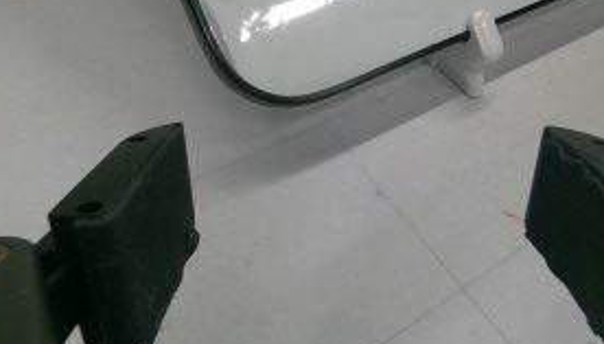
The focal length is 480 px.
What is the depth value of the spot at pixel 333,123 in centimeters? 21.5 centimetres.
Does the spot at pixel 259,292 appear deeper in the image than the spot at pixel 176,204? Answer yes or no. Yes.
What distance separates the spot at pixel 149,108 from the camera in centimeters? 21.7 centimetres.
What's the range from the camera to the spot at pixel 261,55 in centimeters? 17.3 centimetres.
